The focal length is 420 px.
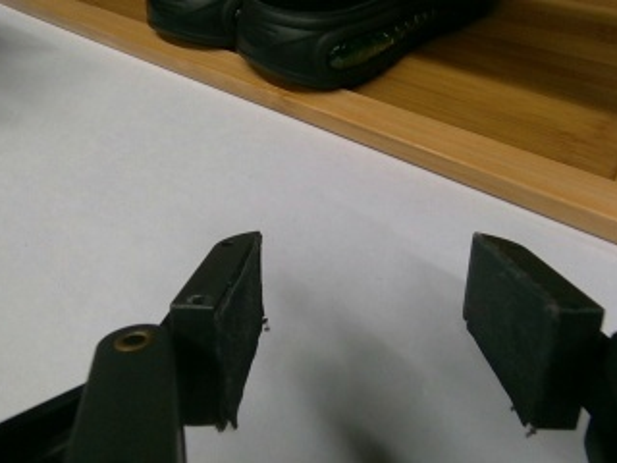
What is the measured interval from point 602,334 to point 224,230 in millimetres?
125

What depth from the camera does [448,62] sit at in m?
0.21

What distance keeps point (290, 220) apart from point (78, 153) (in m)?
0.11

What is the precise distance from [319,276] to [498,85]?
5.11 inches

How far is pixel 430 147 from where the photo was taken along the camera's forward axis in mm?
166

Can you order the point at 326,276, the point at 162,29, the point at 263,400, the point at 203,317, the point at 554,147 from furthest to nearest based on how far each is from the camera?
the point at 162,29 → the point at 554,147 → the point at 326,276 → the point at 263,400 → the point at 203,317

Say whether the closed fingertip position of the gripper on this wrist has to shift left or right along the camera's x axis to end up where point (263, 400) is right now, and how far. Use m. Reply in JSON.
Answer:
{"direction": "left", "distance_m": 0.026}

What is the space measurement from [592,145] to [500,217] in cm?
5.3

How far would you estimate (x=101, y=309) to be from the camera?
0.14 m

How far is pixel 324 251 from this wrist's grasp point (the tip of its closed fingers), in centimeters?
3.9

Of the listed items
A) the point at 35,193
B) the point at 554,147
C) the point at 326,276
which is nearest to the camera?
the point at 326,276

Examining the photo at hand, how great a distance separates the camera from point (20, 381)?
0.432 ft

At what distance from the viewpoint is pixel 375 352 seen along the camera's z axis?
0.414ft

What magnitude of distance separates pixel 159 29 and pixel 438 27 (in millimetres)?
151

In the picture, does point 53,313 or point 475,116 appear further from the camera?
point 475,116

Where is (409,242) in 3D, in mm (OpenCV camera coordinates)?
(36, 4, 150)

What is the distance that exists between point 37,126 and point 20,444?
0.666ft

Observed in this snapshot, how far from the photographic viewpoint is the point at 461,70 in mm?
205

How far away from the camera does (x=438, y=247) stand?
0.15m

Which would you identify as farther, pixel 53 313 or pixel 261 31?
pixel 261 31

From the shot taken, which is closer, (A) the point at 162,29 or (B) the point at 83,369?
(B) the point at 83,369

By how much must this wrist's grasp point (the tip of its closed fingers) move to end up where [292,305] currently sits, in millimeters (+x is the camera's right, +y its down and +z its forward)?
(-18, 18, 27)

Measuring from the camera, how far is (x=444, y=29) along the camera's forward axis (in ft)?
0.73

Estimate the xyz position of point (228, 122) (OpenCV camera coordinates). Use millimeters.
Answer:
(-38, -53, 204)

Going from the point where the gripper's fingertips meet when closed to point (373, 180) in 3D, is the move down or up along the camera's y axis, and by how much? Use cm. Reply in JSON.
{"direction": "up", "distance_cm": 2.7}

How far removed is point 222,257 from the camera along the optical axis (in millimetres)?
87

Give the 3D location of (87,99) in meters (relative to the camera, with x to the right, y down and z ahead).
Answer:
(-0.118, -0.071, 0.228)
